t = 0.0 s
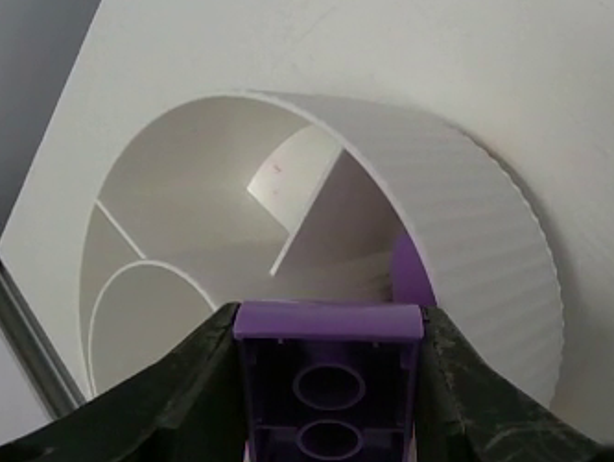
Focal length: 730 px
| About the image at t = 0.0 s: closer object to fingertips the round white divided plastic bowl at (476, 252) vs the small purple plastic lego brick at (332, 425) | The small purple plastic lego brick |
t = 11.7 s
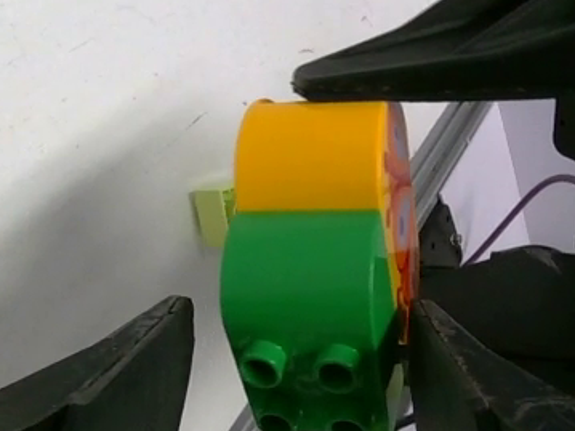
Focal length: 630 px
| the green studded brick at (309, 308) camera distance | 123 millimetres |
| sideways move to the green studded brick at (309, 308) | Right by 3 millimetres |
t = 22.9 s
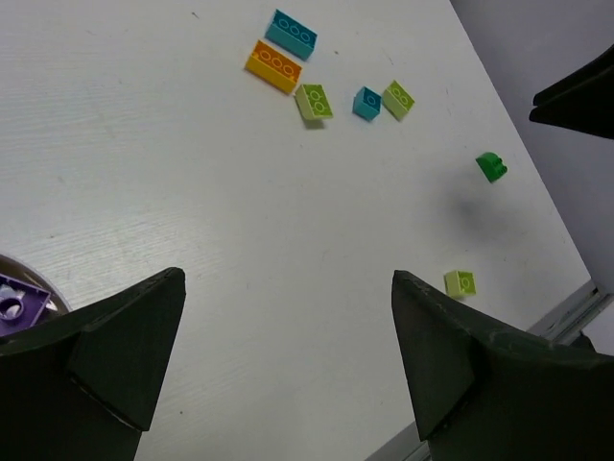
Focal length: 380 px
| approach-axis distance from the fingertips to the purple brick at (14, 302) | 22 millimetres |
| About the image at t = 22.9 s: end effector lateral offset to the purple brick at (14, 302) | Left by 159 millimetres |
